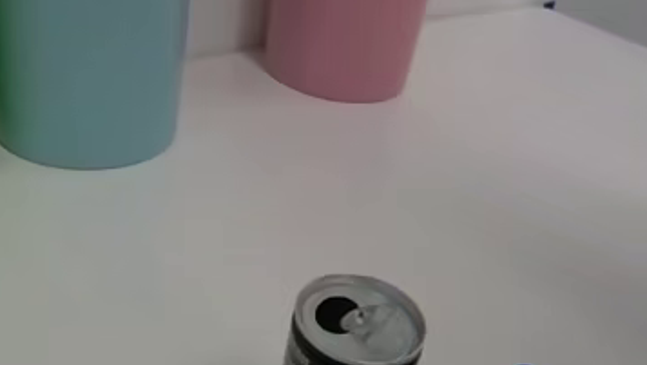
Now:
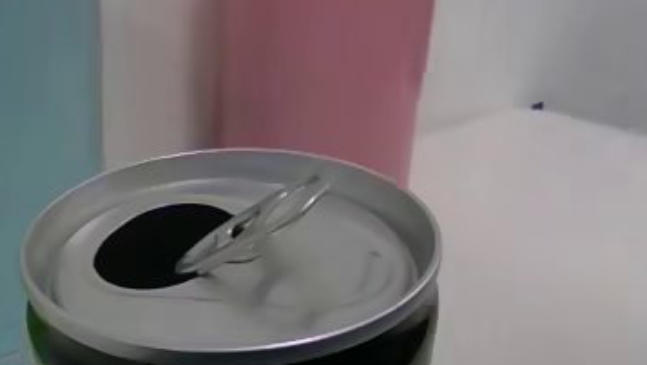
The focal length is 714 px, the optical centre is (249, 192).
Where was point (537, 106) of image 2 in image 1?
[548, 5]
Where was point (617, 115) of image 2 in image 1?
[623, 21]
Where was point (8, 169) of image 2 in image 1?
[129, 21]
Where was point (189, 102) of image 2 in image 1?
out of view
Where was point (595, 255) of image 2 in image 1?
[552, 131]
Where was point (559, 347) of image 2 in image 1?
[500, 188]
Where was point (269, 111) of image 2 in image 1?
out of view
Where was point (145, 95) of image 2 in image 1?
out of view
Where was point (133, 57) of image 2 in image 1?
out of view
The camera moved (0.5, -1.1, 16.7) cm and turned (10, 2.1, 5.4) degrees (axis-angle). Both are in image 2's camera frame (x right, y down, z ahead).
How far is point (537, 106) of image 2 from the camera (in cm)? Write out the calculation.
Same point in image 1: (548, 5)
Lens distortion: small
Corrected for the turn = (548, 5) rotated by (-10, -2.1, -5.4) degrees = (496, 111)
Shift in x = 496 − 537 = -41 px
Pixels from centre = 496 − 249 = 247 px
Depth = (focal length × move right − pixels from centre × move ahead) ÷ shift = (714 × 0.5 − 247 × 16.7) ÷ (-41) = (357 − 4124.9) ÷ (-41) = -3767.9 ÷ (-41) = 91.9 cm
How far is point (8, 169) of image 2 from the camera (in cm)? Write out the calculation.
Same point in image 1: (129, 21)
Lens distortion: small
Corrected for the turn = (129, 21) rotated by (-10, -2.1, -5.4) degrees = (96, 161)
Shift in x = 96 − 8 = 88 px
Pixels from centre = 96 − 249 = -153 px
Depth = (focal length × move right − pixels from centre × move ahead) ÷ shift = (714 × 0.5 − (-153) × 16.7) ÷ 88 = (357 − (-2555.1)) ÷ 88 = 2912.1 ÷ 88 = 33.1 cm
